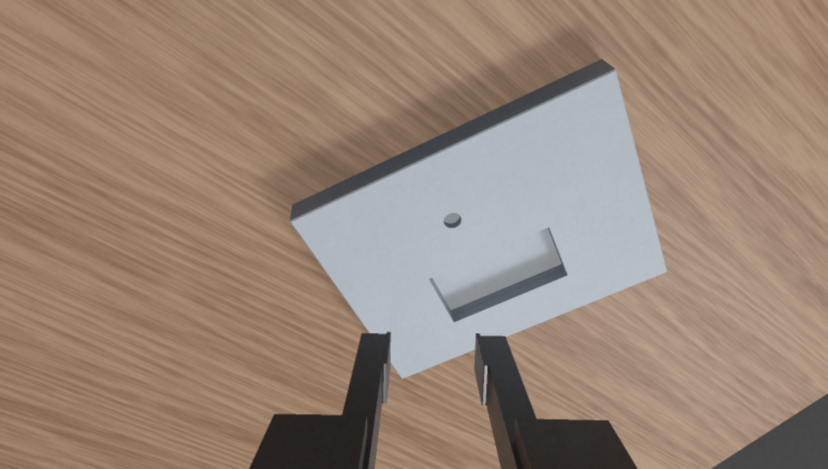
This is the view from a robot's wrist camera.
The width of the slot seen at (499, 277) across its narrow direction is 1.0 in.
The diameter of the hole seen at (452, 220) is 0.3 in.
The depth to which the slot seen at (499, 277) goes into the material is 0.3 in.
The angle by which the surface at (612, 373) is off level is 0°.
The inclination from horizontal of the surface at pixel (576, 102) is 0°.
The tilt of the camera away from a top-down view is 34°.
